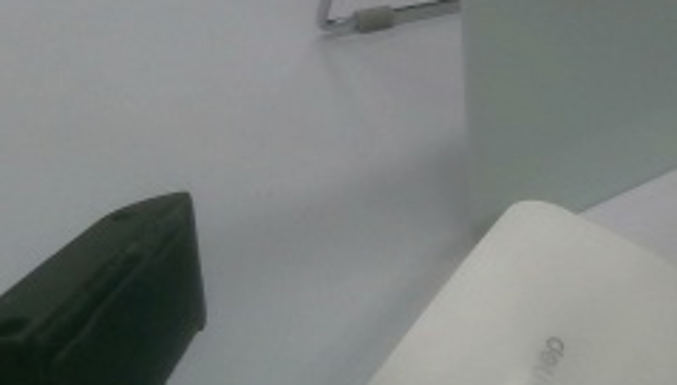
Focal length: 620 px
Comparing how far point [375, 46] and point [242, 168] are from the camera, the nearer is point [242, 168].
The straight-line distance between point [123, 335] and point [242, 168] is sixteen centimetres.
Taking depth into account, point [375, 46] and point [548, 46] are twelve centimetres apart.
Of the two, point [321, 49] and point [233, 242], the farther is point [321, 49].
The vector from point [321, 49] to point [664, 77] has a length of fifteen centimetres.
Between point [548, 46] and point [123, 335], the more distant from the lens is point [548, 46].
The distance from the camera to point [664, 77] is twenty-one centimetres.
